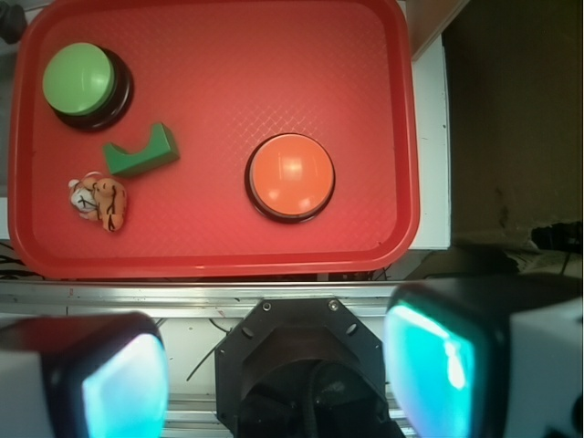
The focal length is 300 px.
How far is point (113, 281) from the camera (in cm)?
28.0
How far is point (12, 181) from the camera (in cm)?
26.9
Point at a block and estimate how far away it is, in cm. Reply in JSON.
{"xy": [161, 151], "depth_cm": 26.0}
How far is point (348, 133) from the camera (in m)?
0.292
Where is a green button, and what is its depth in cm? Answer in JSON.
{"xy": [78, 79], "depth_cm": 25.3}
